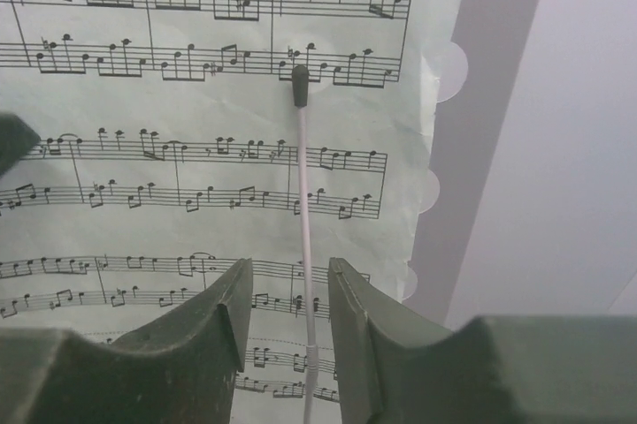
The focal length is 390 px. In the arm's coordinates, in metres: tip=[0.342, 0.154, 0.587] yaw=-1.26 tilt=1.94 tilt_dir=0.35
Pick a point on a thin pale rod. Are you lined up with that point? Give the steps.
Thin pale rod: pixel (306, 222)
Where the gripper would land if lowered straight down: (264, 370)
Error right in the image ≈ 0.011 m
Error up in the image ≈ 0.009 m
Image right, in the arm's axes = (cos(yaw), sin(yaw)) = (cos(-1.26), sin(-1.26)) = (0.306, -0.952)
Image up, in the arm's axes = (-sin(yaw), cos(yaw)) = (0.952, 0.306)
Move = error right * image right + error up * image up = 0.011 * (0.306, -0.952) + 0.009 * (0.952, 0.306) = (0.012, -0.008) m
New position = tip + move = (0.342, 0.154) + (0.012, -0.008) = (0.354, 0.146) m
Length of the move = sqrt(0.012^2 + (-0.008)^2) = 0.014 m
Lined up (within 0.02 m)? 0.014 < 0.02, so yes
